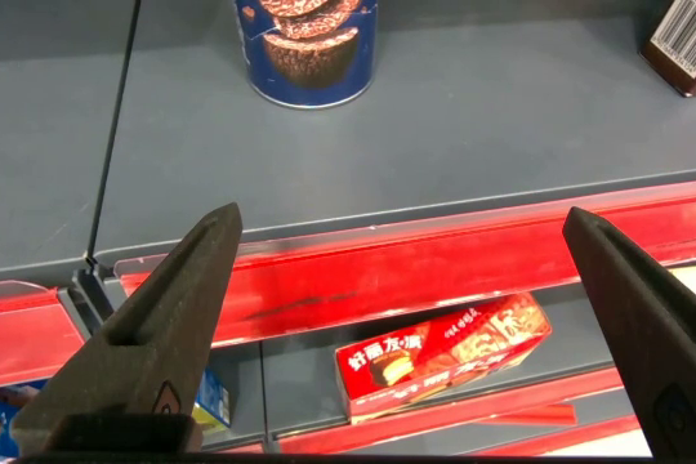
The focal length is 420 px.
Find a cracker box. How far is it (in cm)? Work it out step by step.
Pixel: (405, 365)
Edge pixels: (342, 387), (547, 322)
Span in pixels = √((547 - 342)² + (387 - 322)²) = 215 px
Real span ≈ 22.9 cm
Depth = focal length · real span / span in pixels = 420 · 22.9 / 215 = 44.7 cm
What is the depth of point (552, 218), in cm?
18.5
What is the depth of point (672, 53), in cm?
22.0
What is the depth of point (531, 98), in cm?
21.7
